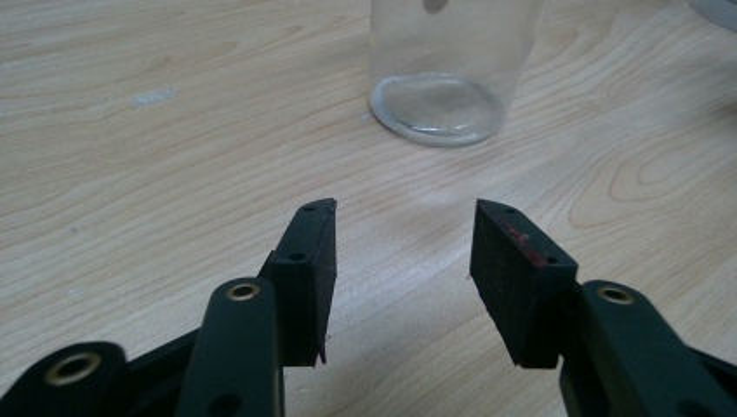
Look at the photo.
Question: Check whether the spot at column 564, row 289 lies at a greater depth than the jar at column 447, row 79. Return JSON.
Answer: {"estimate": false}

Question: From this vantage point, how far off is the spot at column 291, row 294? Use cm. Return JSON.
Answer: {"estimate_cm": 7.3}

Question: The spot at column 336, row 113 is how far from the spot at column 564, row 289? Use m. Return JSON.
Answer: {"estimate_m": 0.165}

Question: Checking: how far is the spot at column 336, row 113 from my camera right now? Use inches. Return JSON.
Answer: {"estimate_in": 8.3}

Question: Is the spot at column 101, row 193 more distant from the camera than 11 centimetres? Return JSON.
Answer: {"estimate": true}

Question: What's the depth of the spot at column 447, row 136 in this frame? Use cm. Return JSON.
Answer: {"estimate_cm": 19.5}

